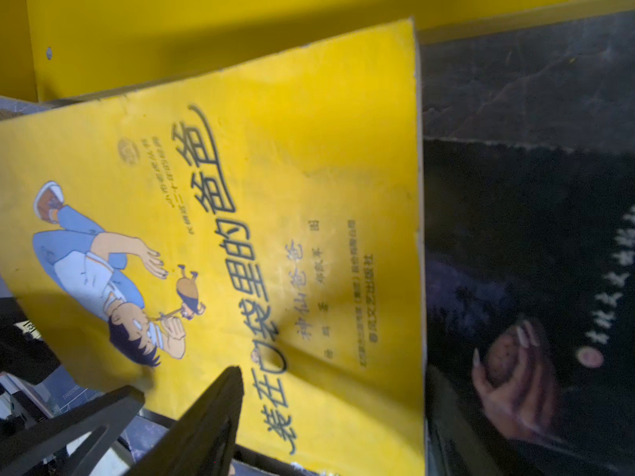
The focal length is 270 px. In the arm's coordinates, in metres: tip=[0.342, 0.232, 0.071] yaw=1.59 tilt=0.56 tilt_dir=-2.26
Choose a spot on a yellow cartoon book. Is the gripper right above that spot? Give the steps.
Yellow cartoon book: pixel (196, 219)
Going straight down, the gripper lands at: (327, 382)
Gap right in the picture ≈ -0.047 m
Gap up in the picture ≈ 0.054 m
Picture right, in the arm's axes = (cos(yaw), sin(yaw)) = (cos(1.59), sin(1.59)) = (-0.019, 1.000)
Picture up, in the arm's axes = (-sin(yaw), cos(yaw)) = (-1.000, -0.019)
Move = gap right * picture right + gap up * picture up = -0.047 * (-0.019, 1.000) + 0.054 * (-1.000, -0.019) = (-0.053, -0.048) m
New position = tip + move = (0.342, 0.232) + (-0.053, -0.048) = (0.289, 0.184) m
Distance to move = sqrt((-0.053)^2 + (-0.048)^2) = 0.072 m
Lined up (within 0.02 m)? 0.072 >= 0.02, so no
